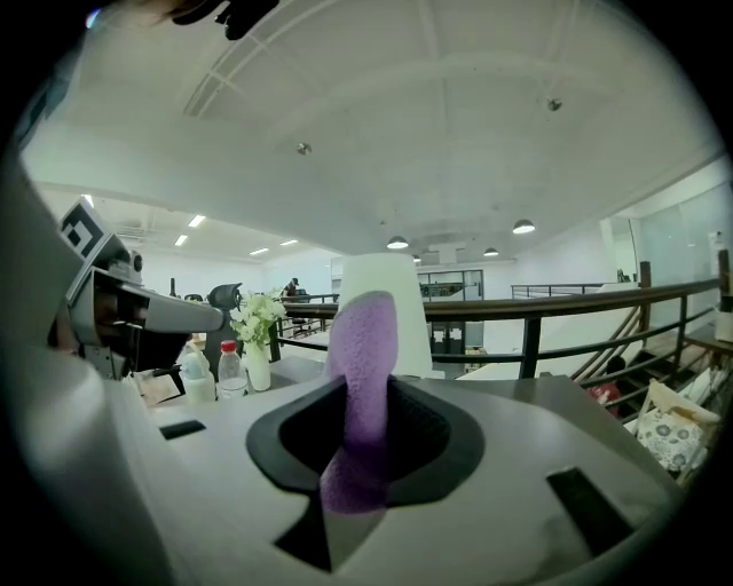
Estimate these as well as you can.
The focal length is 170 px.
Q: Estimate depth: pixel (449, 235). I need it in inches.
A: About 228.8 inches.
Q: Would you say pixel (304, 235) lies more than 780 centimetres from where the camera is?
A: No
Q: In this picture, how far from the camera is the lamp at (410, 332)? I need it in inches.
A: The camera is 8.6 inches from the lamp at (410, 332).
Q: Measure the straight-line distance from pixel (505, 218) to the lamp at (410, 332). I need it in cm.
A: Roughly 614.4 centimetres.
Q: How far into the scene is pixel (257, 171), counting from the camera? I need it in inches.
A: It's about 80.6 inches away.
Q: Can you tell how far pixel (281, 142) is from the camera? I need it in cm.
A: Pixel (281, 142) sits about 204.0 centimetres away.
